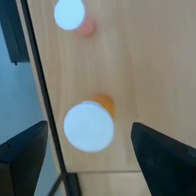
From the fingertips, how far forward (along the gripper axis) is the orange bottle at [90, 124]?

About 3.8 cm

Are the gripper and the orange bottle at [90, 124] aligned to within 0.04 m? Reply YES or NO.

YES

